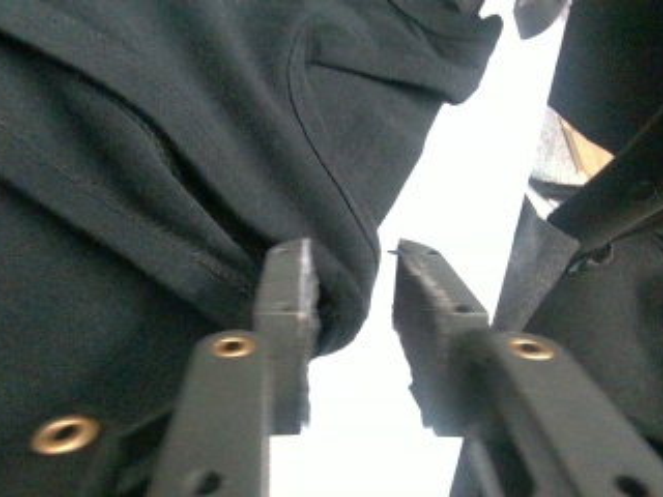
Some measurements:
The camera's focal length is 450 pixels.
- How far is the spot at pixel <417, 257> from the spot at pixel <456, 392>? I need it in centimetres.
- Approximately 3.3 centimetres.
- distance from camera to the spot at pixel <30, 125>? I need it in centimetres.
- The depth is 11.6 centimetres.
- Is the spot at pixel <324, 311> at less than 7 centimetres from the camera? Yes or no?
- No.
